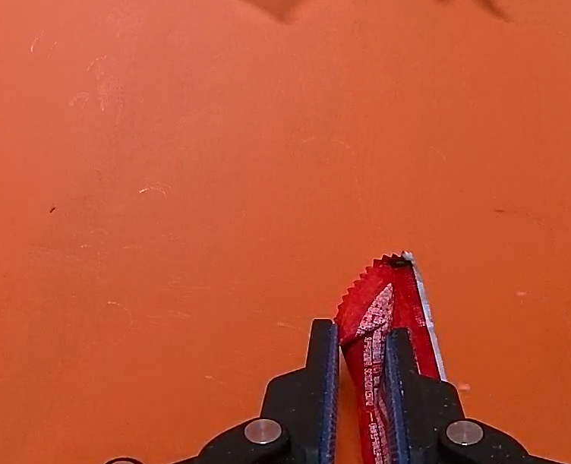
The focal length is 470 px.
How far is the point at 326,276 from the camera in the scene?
200 millimetres

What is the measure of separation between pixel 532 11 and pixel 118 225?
10.96 inches

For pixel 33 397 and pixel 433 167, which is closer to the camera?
pixel 33 397

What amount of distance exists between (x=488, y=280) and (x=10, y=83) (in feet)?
0.833

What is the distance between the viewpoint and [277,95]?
0.720 feet

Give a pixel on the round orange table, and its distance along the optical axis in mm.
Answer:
[127,144], 203 mm

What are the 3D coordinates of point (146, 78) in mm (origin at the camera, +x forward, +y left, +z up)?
(212, 67, 71)

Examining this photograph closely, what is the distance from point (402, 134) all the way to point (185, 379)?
0.487 feet

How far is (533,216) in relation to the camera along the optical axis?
222 mm

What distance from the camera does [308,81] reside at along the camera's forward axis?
0.734ft

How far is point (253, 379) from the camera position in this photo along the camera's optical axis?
0.185 metres

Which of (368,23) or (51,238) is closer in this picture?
(51,238)

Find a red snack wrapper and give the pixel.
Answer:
[383, 327]

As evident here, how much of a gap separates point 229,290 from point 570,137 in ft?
0.679

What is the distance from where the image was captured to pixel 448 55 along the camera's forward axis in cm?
24.1

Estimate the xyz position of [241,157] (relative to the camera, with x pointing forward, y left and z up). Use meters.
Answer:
(0.209, 0.020, 0.032)

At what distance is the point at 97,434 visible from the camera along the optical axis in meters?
0.171

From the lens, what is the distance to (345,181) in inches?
8.41
